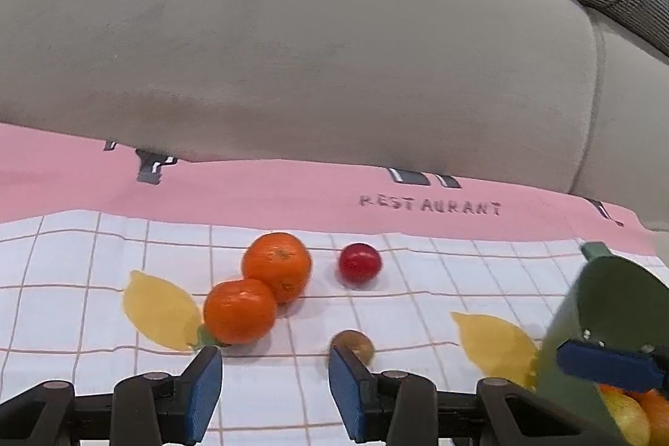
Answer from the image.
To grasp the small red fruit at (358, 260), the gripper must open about 3.2 centimeters.
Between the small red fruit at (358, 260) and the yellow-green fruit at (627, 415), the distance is 22.3 centimeters.
